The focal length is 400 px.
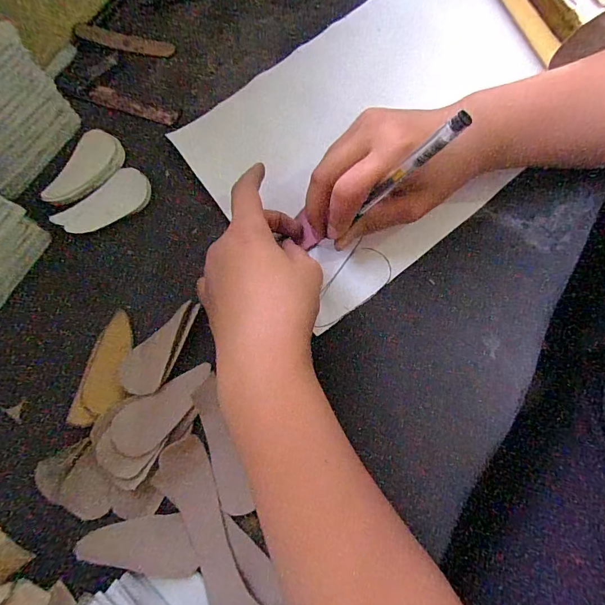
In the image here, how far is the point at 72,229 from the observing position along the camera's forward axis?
295 mm

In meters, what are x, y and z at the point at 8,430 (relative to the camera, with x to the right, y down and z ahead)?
(-0.195, 0.085, 0.263)

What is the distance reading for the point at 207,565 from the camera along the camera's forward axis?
0.770ft

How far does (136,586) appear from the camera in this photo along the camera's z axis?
224 millimetres

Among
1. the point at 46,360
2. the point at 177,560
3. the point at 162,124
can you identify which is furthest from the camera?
the point at 162,124

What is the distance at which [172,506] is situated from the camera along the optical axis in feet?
0.804

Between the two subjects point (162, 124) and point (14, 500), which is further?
point (162, 124)

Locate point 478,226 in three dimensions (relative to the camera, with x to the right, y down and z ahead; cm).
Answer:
(13.0, -5.6, 29.2)

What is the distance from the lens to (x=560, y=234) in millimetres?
283

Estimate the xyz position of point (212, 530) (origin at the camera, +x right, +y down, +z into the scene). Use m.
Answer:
(-0.055, 0.138, 0.241)

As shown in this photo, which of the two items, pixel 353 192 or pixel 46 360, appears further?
pixel 46 360

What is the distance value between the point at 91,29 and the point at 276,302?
0.330 m

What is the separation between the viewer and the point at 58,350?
11.21 inches

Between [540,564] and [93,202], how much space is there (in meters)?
0.376

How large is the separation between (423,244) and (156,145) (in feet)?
0.739

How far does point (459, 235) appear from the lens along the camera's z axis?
0.957 feet

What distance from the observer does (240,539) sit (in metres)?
0.238

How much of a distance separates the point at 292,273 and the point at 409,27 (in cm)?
28.5

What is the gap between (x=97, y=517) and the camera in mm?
242

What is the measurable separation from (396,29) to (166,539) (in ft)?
1.427

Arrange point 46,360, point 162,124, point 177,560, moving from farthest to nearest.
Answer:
point 162,124 → point 46,360 → point 177,560

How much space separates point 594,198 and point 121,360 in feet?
1.147

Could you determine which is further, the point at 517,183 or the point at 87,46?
the point at 87,46
